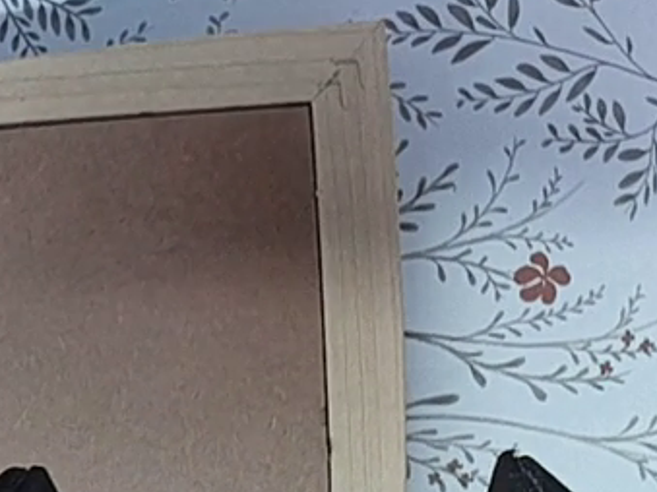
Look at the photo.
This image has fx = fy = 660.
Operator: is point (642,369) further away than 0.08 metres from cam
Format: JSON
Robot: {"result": true}
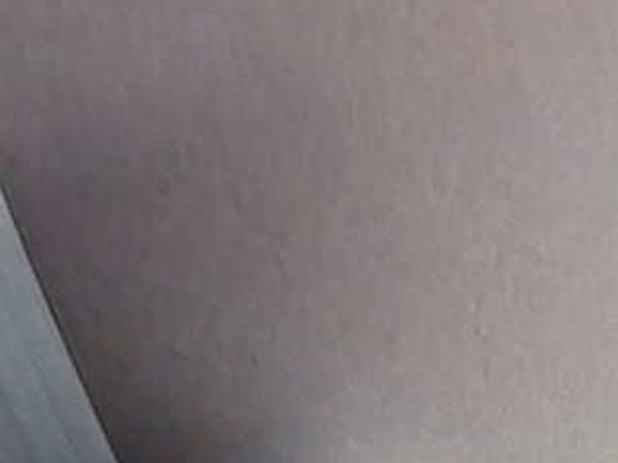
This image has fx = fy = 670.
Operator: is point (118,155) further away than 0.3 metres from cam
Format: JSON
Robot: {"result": false}
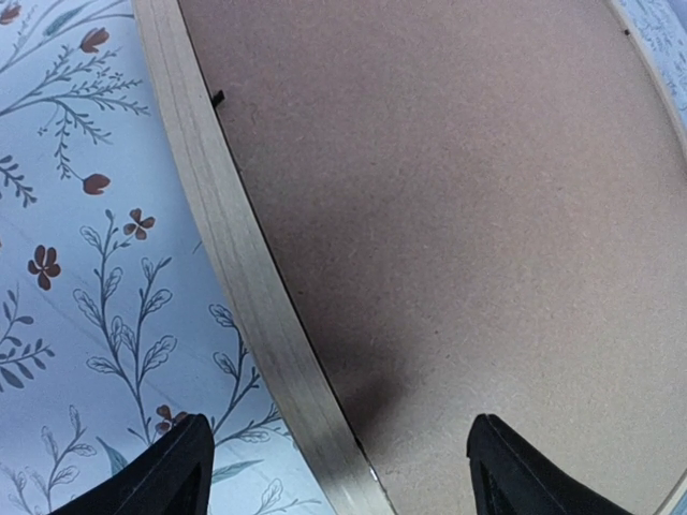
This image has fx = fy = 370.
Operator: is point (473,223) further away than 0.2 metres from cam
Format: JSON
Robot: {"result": false}
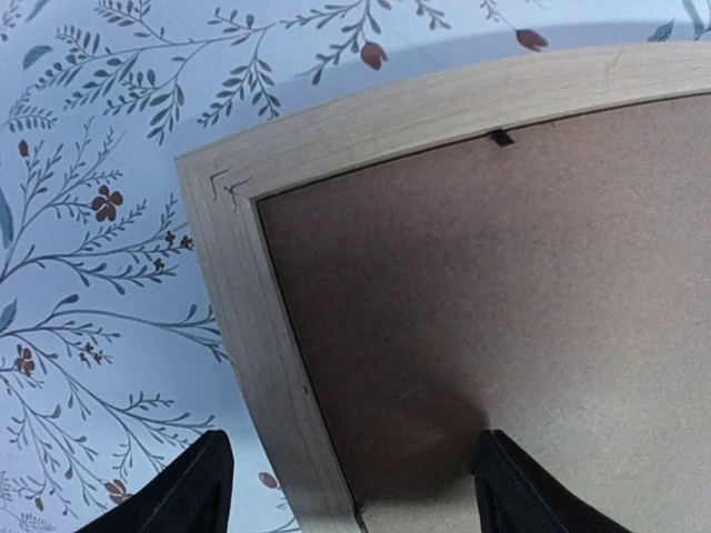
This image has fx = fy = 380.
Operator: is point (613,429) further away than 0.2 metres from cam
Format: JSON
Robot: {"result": false}
